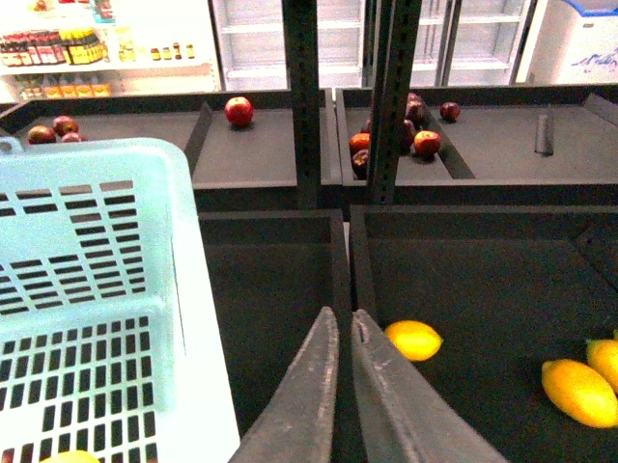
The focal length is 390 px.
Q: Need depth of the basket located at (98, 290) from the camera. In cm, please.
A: 37.7
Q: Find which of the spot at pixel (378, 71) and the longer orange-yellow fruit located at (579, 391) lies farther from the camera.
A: spot at pixel (378, 71)
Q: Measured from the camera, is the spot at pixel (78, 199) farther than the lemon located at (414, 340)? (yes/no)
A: no
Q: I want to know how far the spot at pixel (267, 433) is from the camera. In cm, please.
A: 6.0
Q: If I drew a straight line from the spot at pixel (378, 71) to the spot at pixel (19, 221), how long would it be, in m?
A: 0.572
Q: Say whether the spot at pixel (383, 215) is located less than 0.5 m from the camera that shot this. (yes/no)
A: no
